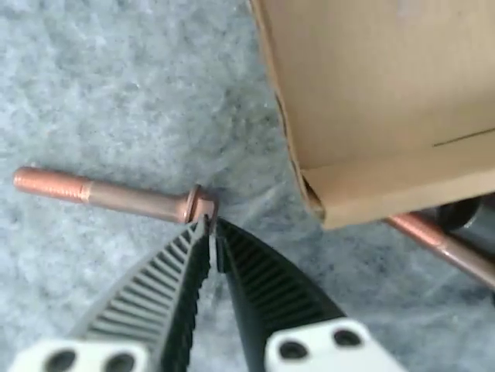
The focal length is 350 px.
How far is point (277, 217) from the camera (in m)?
0.143
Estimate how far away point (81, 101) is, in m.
0.138
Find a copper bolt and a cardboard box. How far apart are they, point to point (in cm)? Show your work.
Copper bolt: pixel (186, 208), depth ≈ 13.5 cm
Cardboard box: pixel (384, 83), depth ≈ 13.4 cm
Gap across the image ≈ 9.0 cm
Depth gap = 13.5 - 13.4 = 0.1 cm
Straight-line distance = sqrt(gap across the image^2 + depth gap^2) = sqrt(9.0^2 + 0.1^2) = 9.0 cm
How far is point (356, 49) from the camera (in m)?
0.132
